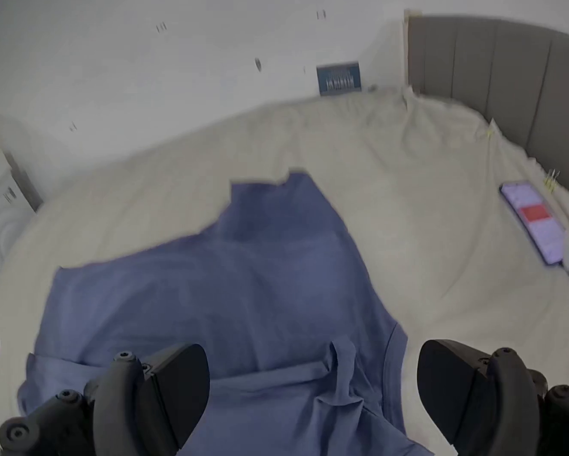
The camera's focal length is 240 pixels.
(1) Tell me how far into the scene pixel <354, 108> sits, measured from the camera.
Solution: 67.1 cm
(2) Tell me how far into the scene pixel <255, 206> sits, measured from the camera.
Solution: 36.6 cm
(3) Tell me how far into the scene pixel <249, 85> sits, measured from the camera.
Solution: 87.2 cm
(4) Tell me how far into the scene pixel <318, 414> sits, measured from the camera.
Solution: 17.9 cm
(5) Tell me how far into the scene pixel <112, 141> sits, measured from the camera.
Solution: 96.2 cm
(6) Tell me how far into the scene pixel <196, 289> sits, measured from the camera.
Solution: 31.3 cm
